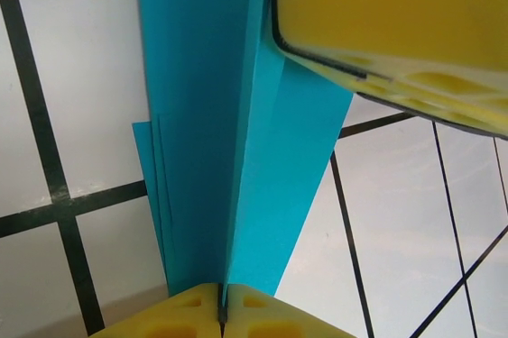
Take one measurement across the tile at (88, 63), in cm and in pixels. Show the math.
Actual size ≈ 2.6 cm
Endpoints: (39, 76), (141, 50)
Size in pixels = √((141 - 39)² + (76 - 50)²) = 105 px
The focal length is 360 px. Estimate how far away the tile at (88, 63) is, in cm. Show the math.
Distance from the camera = focal length × actual size / size in pixels = 360 × 2.6 / 105 = 8.9 cm
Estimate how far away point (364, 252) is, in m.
0.146
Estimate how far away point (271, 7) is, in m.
0.072
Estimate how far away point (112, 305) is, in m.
0.082
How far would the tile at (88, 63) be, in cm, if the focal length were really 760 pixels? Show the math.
Distance from the camera = focal length × actual size / size in pixels = 760 × 2.6 / 105 = 18.8 cm
